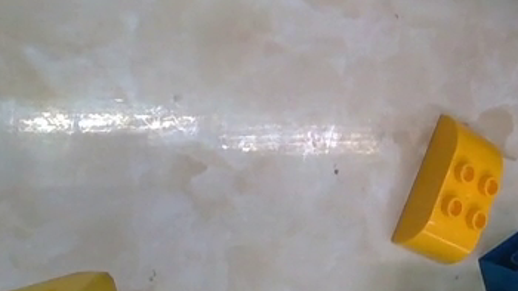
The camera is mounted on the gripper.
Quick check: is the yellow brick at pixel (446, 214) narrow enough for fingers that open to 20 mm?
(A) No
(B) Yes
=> A
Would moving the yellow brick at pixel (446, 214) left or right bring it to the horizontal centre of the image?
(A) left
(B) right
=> A
